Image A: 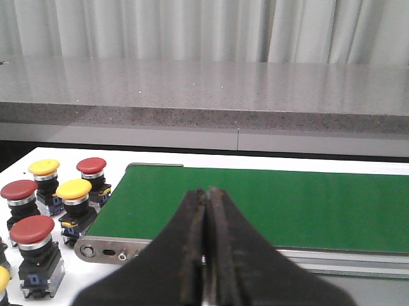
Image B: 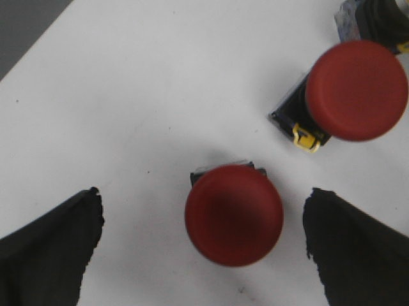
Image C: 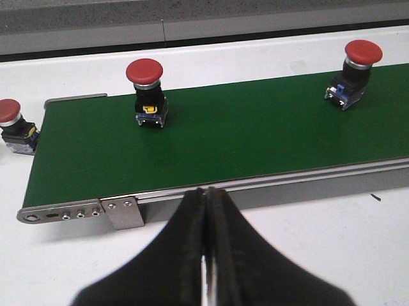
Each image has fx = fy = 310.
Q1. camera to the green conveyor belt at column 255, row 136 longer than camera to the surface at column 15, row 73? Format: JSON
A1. {"estimate": false}

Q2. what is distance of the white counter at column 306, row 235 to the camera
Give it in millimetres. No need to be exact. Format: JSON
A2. {"estimate_mm": 358}

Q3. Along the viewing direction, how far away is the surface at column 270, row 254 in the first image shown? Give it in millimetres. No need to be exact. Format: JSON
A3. {"estimate_mm": 69}

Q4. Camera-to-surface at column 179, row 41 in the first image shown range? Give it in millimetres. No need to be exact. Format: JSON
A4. {"estimate_mm": 1055}

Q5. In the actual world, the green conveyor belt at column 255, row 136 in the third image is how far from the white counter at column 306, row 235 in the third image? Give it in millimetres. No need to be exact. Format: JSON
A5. {"estimate_mm": 126}

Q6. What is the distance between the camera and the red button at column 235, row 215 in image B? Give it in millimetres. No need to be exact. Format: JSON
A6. {"estimate_mm": 121}

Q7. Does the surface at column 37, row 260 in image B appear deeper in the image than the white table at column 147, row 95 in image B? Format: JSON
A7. {"estimate": false}

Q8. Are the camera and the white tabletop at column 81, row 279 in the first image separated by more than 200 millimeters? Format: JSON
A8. {"estimate": true}

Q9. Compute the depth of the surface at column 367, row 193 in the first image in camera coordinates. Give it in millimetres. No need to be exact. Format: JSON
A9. {"estimate_mm": 375}

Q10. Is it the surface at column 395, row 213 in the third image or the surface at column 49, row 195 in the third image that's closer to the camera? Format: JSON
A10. {"estimate": "surface at column 49, row 195 in the third image"}

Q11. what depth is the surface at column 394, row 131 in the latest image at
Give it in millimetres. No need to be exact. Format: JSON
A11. {"estimate_mm": 361}

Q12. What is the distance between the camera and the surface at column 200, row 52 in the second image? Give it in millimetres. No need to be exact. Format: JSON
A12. {"estimate_mm": 198}

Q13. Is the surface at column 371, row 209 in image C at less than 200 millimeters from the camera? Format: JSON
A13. {"estimate": false}

